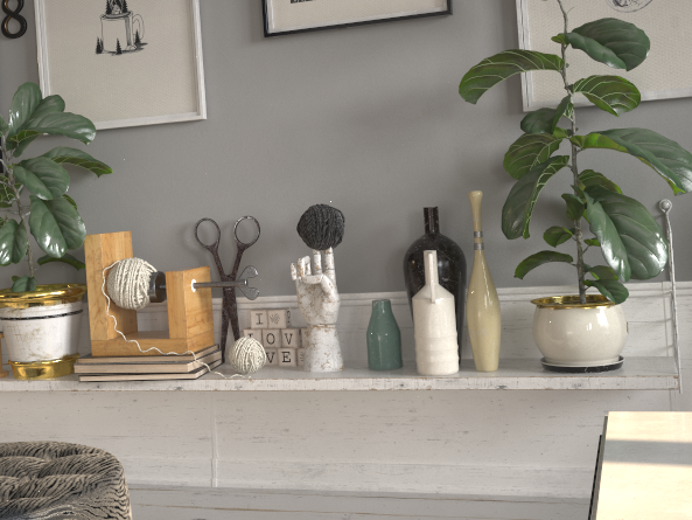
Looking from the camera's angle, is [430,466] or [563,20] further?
[430,466]

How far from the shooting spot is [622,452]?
1462 mm

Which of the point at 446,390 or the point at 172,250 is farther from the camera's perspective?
the point at 172,250

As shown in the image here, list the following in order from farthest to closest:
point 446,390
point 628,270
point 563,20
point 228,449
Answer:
1. point 228,449
2. point 446,390
3. point 563,20
4. point 628,270

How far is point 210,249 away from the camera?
3224mm

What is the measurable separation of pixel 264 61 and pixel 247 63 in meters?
0.05

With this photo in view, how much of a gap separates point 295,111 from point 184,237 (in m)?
0.54

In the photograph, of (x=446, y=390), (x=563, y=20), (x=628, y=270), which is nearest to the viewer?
(x=628, y=270)

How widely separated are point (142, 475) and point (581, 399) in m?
1.41

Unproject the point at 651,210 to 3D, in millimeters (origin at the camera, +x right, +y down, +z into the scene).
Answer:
(837, -137, 2910)

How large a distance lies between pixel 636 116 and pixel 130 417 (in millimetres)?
1830

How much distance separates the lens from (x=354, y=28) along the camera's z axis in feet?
10.1

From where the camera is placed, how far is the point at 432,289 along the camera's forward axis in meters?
2.77

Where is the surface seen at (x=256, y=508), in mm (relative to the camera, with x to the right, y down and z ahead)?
(-263, 721, 3029)

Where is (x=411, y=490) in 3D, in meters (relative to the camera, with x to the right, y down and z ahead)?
(0.19, 0.68, 3.12)

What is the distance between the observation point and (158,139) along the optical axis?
3287mm

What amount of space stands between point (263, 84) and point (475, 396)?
1138 mm

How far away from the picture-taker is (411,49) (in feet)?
10.0

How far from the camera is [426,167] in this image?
10.1 feet

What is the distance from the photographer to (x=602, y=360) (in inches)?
107

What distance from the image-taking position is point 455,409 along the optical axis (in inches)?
122

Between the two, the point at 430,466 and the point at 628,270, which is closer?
the point at 628,270

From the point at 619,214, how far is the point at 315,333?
35.6 inches
